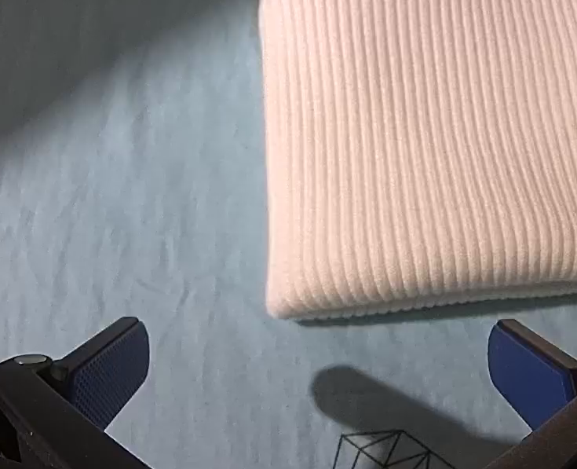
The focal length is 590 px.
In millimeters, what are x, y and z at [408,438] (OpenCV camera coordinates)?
(43, 76, 202)

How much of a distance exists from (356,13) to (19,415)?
0.199m

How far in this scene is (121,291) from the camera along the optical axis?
232mm

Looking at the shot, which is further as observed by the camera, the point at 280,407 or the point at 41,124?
the point at 41,124

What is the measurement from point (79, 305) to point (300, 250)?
9.7 cm

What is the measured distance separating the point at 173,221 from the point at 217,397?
7.7 centimetres

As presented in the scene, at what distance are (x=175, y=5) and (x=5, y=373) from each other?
25.5cm

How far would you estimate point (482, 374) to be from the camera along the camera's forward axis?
0.690 feet

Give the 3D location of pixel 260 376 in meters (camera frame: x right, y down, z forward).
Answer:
(-0.011, 0.054, 0.216)

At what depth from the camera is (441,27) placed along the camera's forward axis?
8.69 inches

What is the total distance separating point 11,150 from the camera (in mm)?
264

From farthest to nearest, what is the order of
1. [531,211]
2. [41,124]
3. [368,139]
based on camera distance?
1. [41,124]
2. [368,139]
3. [531,211]

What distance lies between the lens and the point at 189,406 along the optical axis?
0.212m

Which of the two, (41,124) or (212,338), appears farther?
(41,124)

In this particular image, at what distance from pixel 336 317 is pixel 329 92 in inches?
3.43

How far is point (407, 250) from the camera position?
19.2 cm

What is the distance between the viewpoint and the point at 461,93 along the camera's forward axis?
8.44 inches

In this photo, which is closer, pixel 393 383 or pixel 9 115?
pixel 393 383

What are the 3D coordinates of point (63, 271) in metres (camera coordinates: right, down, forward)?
(-0.096, 0.017, 0.237)

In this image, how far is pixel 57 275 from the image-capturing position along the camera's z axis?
0.776 feet

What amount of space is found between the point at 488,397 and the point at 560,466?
14.8cm

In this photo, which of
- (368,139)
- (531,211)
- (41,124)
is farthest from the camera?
(41,124)

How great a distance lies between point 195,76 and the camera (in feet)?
0.906
